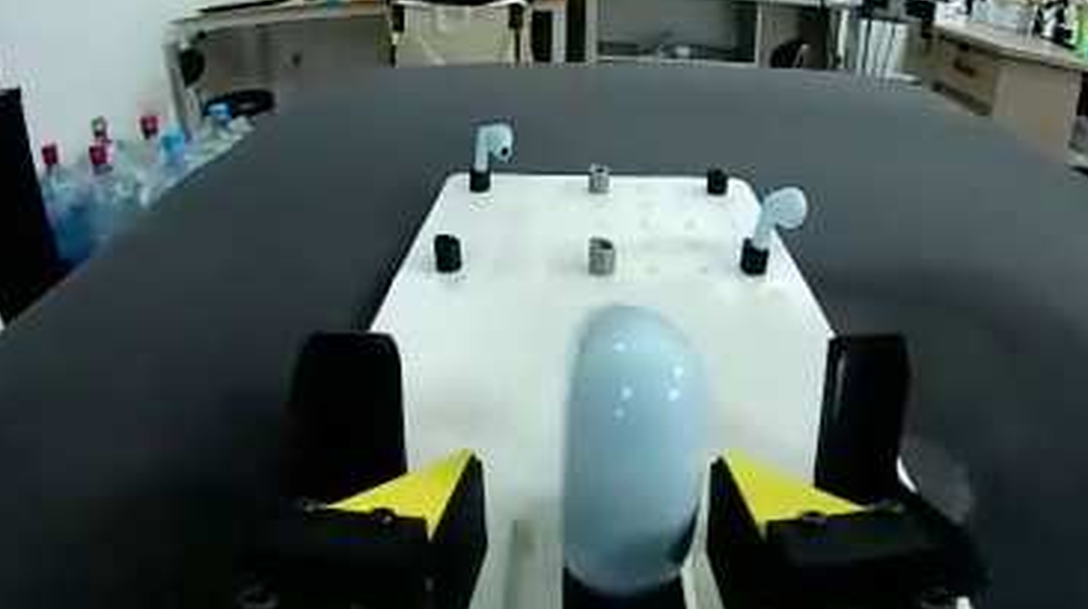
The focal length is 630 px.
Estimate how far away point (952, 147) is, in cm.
44.5
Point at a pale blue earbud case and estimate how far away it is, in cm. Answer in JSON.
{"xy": [625, 444], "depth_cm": 9.0}
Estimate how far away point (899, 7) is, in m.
2.005
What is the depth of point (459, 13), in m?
1.743
